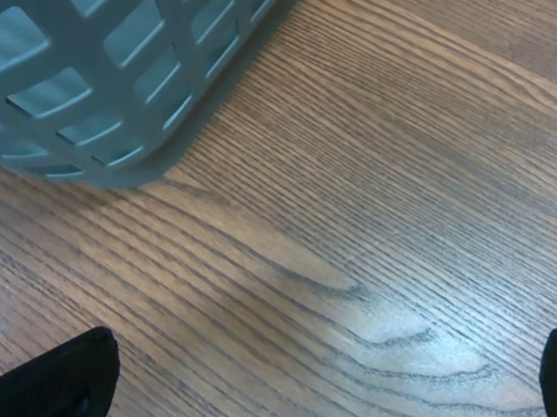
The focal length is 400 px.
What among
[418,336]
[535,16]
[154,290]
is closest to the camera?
[418,336]

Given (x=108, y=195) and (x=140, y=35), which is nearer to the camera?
(x=140, y=35)

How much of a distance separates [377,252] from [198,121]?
0.374 ft

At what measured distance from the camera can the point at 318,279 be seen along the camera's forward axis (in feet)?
0.636

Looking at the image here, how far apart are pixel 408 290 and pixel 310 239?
54mm

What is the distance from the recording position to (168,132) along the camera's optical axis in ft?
0.587

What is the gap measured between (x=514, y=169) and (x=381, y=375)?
0.419 feet

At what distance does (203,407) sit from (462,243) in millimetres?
144

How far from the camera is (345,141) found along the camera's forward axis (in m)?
0.216

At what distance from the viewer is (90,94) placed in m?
0.130

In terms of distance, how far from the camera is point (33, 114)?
0.131 m

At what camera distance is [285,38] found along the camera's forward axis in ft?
0.795

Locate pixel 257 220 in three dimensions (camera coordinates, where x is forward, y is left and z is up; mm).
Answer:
(207, 10, -6)

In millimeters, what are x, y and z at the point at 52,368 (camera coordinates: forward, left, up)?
(79, 42, -30)

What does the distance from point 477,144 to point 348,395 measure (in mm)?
145

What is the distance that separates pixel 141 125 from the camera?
158 mm

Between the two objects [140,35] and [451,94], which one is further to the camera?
[451,94]

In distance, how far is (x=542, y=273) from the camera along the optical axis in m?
0.182

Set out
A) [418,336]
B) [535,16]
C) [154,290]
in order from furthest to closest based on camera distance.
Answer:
1. [535,16]
2. [154,290]
3. [418,336]

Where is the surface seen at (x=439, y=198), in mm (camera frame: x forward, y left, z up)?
(201, -84, 5)

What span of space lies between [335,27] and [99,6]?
0.165m

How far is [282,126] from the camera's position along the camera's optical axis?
223mm
